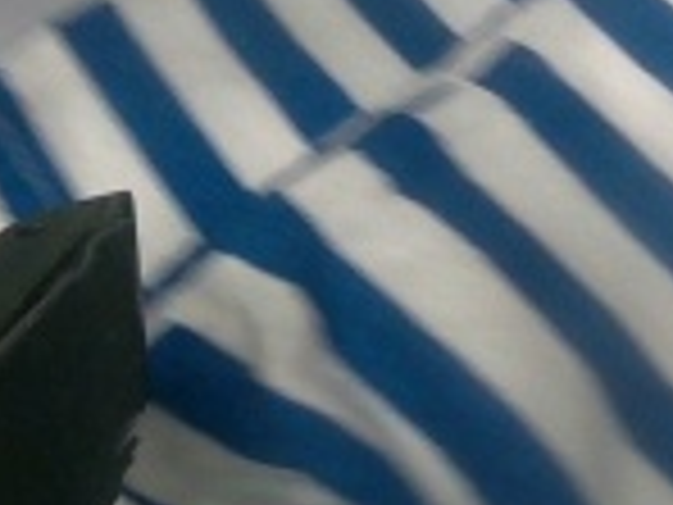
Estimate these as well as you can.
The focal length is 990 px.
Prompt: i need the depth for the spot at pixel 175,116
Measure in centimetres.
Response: Around 13.6 centimetres.

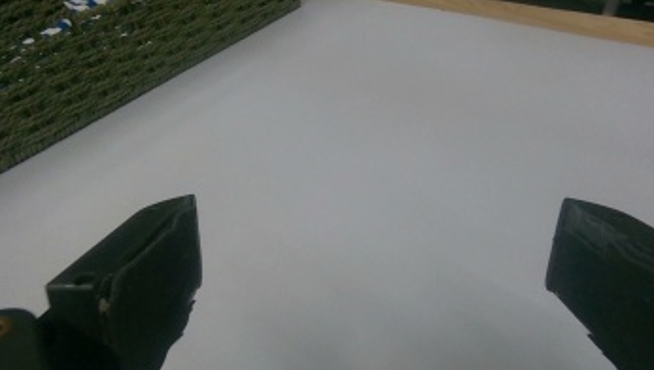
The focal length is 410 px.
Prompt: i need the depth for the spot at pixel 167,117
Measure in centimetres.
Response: Around 31.9 centimetres.

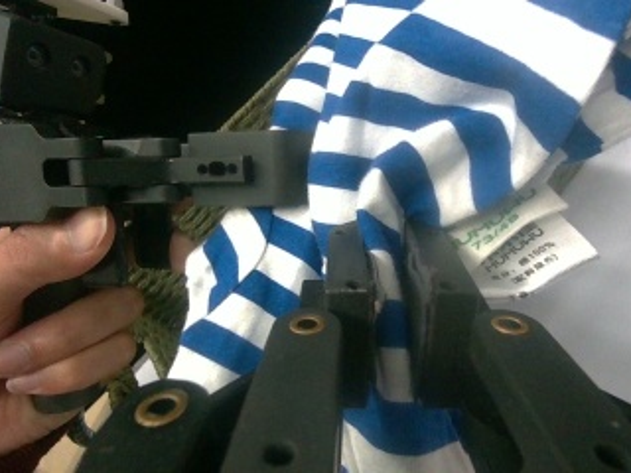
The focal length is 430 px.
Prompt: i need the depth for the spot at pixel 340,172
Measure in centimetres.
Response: Around 10.1 centimetres.

